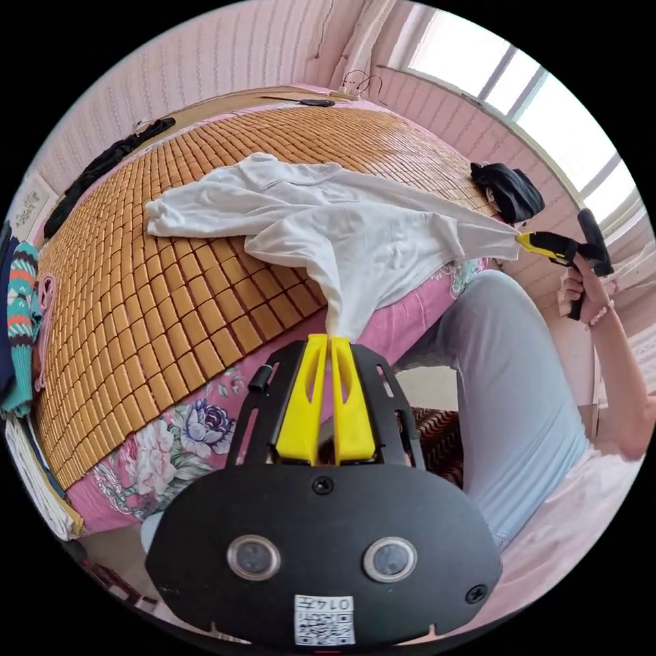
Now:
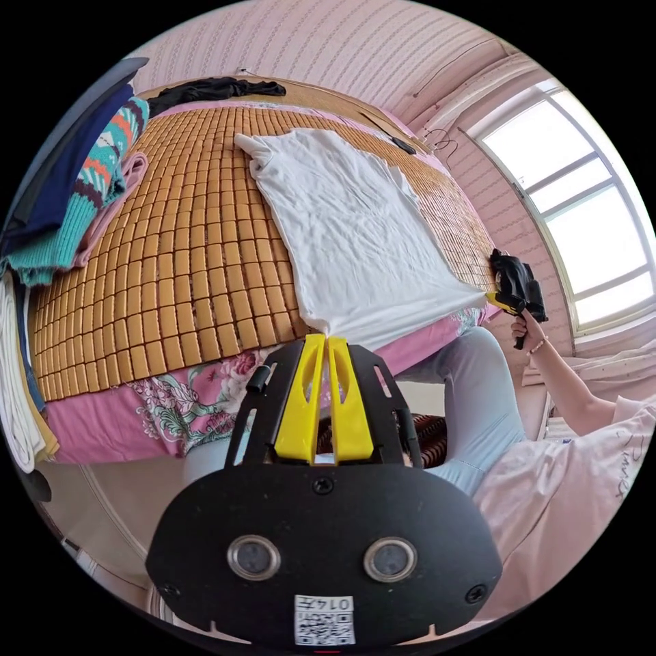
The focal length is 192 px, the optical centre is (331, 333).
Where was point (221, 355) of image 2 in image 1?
[118, 447]
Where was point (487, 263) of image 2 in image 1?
[470, 183]
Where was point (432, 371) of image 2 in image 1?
[439, 353]
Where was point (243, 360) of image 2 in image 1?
[132, 448]
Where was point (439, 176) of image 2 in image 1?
[374, 115]
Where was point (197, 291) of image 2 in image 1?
[91, 390]
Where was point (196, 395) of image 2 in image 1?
[122, 481]
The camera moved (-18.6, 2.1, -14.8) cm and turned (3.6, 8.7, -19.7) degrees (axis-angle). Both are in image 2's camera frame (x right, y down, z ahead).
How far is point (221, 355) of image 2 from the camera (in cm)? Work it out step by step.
In image 1: (118, 447)
Lens distortion: too large to triangulate
Depth ≈ 21.6 cm
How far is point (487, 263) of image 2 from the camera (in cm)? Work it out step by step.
In image 1: (470, 183)
Lens distortion: too large to triangulate
Depth ≈ 72.8 cm
